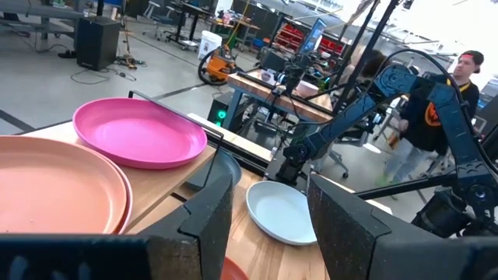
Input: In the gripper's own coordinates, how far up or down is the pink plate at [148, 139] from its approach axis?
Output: Down by 7.8 cm.
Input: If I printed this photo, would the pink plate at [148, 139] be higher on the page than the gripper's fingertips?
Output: Yes.
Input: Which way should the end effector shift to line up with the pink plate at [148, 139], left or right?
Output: Left.
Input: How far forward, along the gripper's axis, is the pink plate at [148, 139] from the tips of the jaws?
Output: 28.3 cm.
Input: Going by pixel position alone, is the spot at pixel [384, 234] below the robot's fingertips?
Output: Yes.
